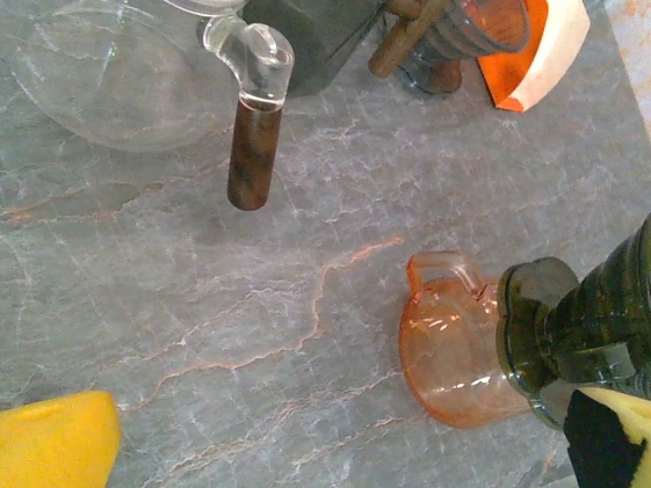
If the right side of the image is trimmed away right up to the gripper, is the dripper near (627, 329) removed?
Yes.
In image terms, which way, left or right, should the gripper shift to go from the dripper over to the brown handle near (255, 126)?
Left.
